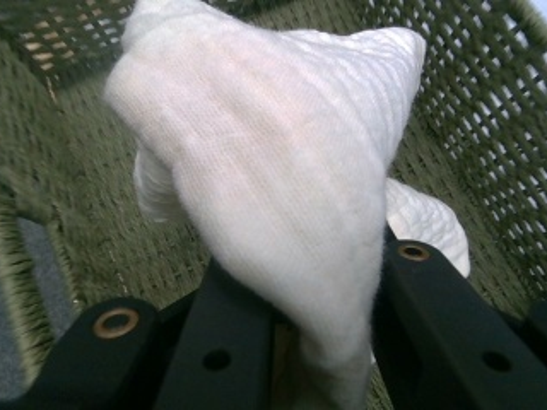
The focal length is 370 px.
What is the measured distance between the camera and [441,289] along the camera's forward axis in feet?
0.22

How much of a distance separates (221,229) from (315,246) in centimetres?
1.7

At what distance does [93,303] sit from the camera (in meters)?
0.20

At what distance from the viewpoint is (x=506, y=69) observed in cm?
19.3

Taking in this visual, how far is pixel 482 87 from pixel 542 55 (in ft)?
0.14

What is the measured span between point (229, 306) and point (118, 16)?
277 mm

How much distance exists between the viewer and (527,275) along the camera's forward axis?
0.24 m

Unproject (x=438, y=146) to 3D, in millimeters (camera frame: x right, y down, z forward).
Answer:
(123, -44, 274)

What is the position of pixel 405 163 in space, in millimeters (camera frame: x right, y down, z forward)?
(98, -31, 271)

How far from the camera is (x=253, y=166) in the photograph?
0.07m

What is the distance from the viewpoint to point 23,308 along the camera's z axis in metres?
0.14

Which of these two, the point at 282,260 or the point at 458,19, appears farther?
the point at 458,19

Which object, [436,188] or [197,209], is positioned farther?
[436,188]

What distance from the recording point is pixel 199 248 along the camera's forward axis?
26.0cm

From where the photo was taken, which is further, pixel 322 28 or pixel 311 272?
pixel 322 28

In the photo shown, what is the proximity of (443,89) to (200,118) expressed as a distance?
22.4cm

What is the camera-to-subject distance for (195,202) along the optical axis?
70 mm

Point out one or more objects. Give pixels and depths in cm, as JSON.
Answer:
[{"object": "cloth", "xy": [279, 180], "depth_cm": 6.9}, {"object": "basket wall", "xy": [518, 135], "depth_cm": 20.3}]
